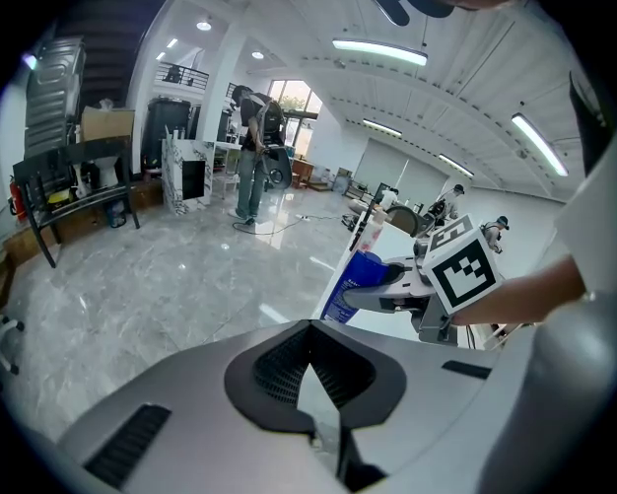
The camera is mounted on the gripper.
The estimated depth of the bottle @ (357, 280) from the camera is 20.5 centimeters.
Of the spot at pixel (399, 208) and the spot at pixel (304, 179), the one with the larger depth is the spot at pixel (304, 179).
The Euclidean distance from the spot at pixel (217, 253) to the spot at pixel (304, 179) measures 384.8 centimeters.
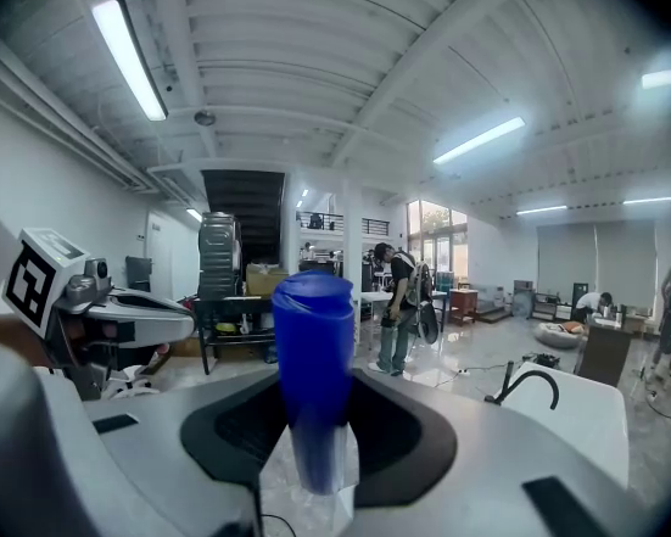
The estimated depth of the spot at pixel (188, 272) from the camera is 439.5 centimeters.
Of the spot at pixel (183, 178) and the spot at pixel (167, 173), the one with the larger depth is the spot at pixel (183, 178).
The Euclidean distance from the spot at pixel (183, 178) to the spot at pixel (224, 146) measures 129.9 centimeters.
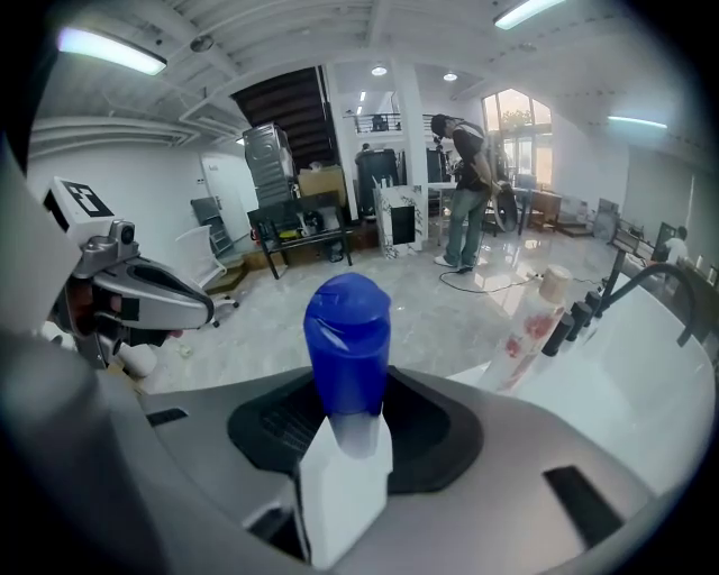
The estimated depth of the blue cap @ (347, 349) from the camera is 6.4 centimeters.
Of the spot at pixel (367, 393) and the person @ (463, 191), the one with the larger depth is the person @ (463, 191).
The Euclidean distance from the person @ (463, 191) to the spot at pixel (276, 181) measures 230.7 centimeters.
